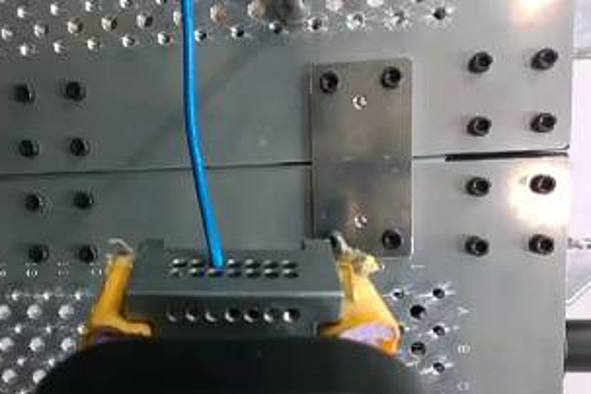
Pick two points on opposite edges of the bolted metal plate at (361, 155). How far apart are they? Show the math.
Actual span ≈ 5.0 cm
Opposite edges: (313, 157), (410, 157)
Apparent span = 410 - 313 = 97 px
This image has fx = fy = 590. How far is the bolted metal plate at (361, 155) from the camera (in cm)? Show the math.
Distance from the camera = focal length * actual span / apparent span = 590 * 5.0 / 97 = 30.4 cm
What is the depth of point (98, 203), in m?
0.34
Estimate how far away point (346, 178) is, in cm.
31.2
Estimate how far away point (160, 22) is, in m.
0.32
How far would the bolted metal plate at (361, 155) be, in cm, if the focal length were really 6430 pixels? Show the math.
Distance from the camera = focal length * actual span / apparent span = 6430 * 5.0 / 97 = 331.4 cm
